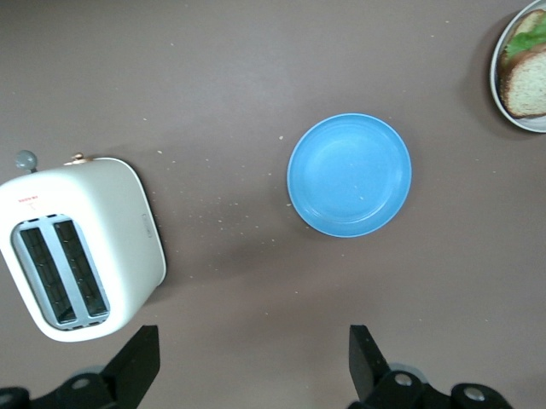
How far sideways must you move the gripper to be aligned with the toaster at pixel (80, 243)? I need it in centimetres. 24.3 cm to the left
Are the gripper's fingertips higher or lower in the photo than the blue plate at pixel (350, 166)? lower
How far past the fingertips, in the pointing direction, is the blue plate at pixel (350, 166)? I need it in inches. 15.2 in
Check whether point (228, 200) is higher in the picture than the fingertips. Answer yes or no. yes
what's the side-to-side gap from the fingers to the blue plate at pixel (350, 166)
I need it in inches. 5.2 in to the right
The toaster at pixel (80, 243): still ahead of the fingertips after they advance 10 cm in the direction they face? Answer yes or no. yes
